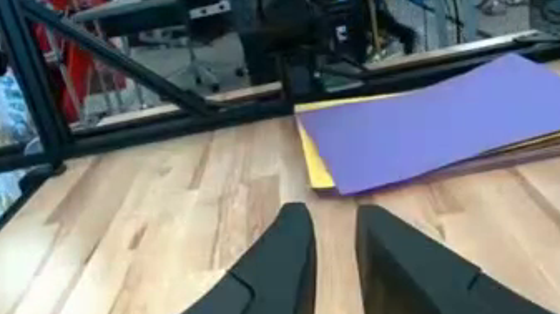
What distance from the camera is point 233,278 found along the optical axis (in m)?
0.073

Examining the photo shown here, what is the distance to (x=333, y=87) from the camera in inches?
28.85

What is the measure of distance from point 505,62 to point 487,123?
0.181 meters

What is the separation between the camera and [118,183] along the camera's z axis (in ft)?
1.963

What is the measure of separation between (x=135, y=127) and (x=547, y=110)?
1.683 ft

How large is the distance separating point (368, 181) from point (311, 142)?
0.112m

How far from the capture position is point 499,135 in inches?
20.09

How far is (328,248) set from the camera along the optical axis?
16.10 inches

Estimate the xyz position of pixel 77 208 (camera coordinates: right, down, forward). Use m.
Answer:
(-0.209, 0.053, 0.563)

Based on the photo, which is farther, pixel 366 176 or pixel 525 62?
pixel 525 62

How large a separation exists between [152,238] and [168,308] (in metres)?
0.104

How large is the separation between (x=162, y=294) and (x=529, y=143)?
344 millimetres

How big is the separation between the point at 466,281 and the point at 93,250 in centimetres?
45.4

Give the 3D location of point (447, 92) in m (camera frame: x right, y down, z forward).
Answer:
(0.199, -0.077, 0.630)

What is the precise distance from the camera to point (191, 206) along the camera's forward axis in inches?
20.34

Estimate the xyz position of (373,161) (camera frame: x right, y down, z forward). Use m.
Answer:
(0.090, 0.004, 0.516)

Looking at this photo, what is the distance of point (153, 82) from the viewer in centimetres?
74.0

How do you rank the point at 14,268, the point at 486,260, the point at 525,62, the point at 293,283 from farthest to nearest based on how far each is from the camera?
the point at 525,62, the point at 14,268, the point at 486,260, the point at 293,283

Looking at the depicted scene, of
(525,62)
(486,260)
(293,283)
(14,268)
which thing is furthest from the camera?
(525,62)

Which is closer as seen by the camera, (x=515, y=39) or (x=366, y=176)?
(x=366, y=176)

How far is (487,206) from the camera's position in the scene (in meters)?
0.416

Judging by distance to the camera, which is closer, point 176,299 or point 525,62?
point 176,299

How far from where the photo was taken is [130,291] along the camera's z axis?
0.413m
